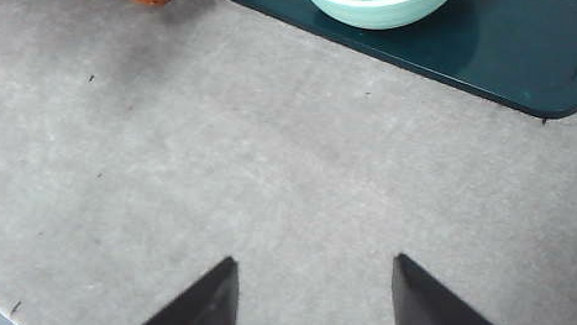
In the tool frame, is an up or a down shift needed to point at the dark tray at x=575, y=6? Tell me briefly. Move the gripper up.
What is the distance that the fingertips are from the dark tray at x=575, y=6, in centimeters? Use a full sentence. Measured at the fingertips, my distance to the dark tray at x=575, y=6 is 29.0 centimetres.
